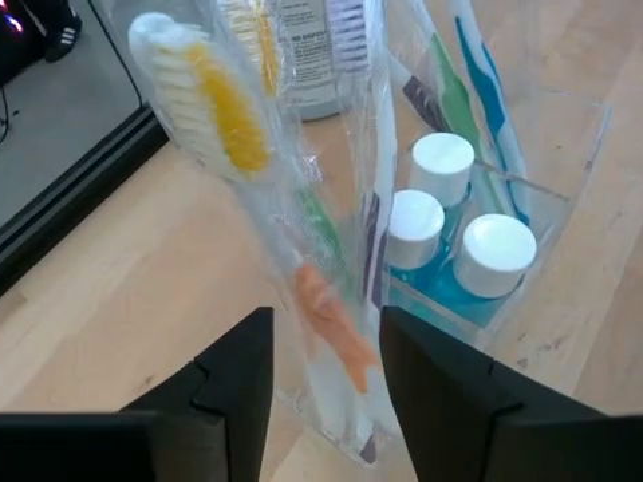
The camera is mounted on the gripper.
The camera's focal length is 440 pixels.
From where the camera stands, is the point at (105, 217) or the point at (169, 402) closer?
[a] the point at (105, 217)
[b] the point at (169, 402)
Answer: b
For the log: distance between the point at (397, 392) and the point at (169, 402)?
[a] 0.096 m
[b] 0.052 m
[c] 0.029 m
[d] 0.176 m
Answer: b
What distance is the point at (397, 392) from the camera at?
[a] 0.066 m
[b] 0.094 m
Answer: b
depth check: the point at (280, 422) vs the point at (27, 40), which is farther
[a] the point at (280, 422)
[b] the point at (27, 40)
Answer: b
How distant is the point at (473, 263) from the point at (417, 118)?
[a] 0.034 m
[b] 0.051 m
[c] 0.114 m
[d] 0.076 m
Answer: d
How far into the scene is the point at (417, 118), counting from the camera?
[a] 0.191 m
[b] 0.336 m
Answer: a
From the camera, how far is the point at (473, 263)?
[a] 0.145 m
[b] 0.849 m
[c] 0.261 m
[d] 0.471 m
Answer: a
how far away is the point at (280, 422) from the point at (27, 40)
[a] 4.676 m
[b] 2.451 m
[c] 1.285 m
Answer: b
